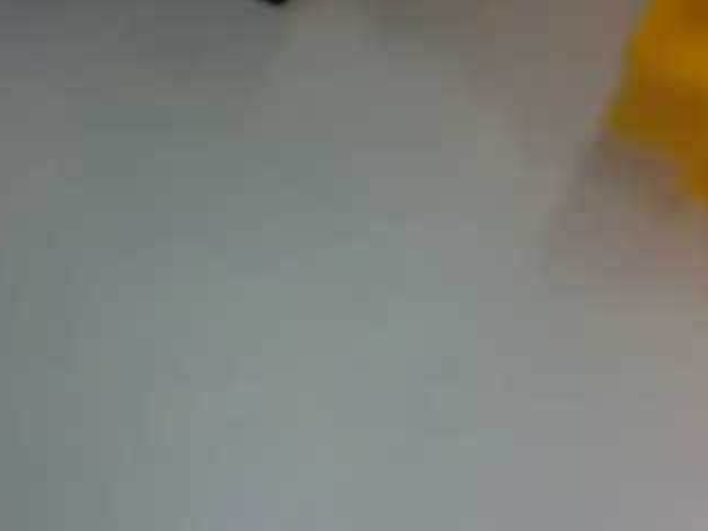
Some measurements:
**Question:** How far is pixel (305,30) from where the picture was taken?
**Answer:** 24.7 centimetres

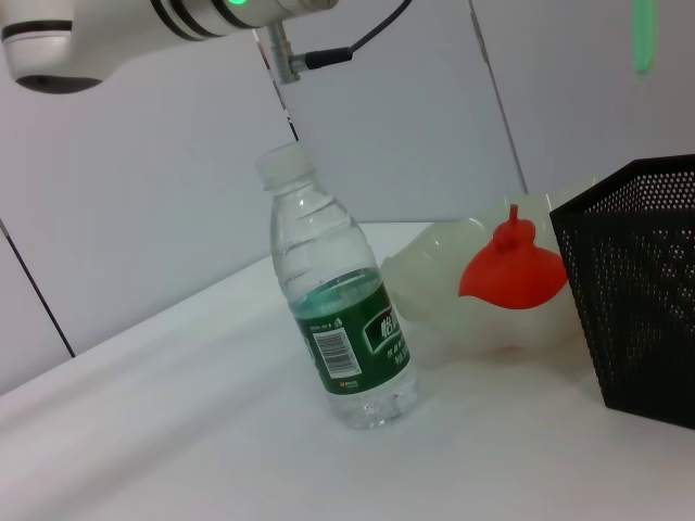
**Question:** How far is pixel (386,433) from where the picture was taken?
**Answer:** 40.3 centimetres

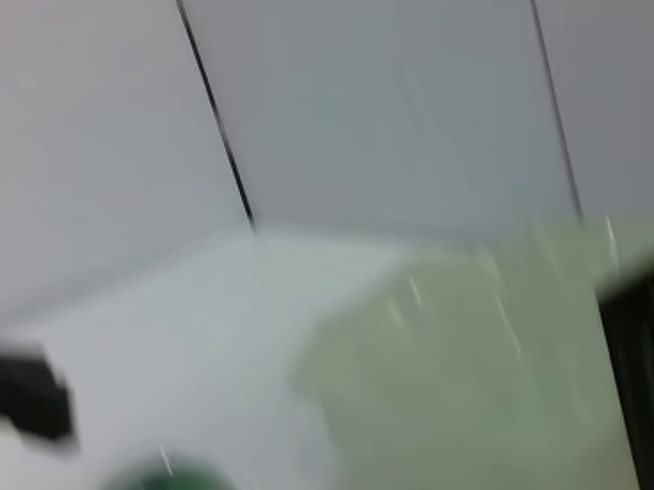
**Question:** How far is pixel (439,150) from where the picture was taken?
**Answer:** 72.5 centimetres

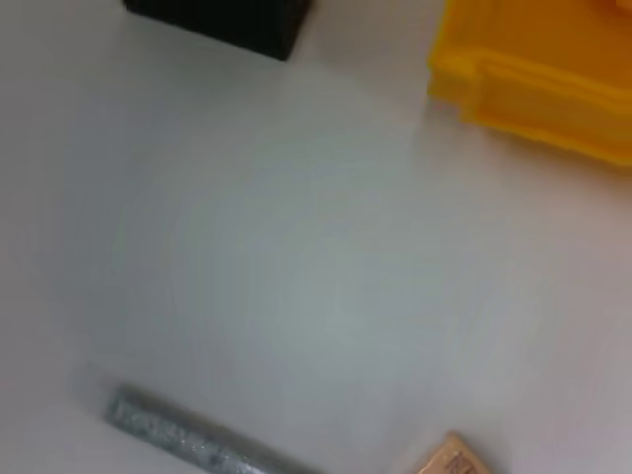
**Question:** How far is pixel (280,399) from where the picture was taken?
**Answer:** 22.2 centimetres

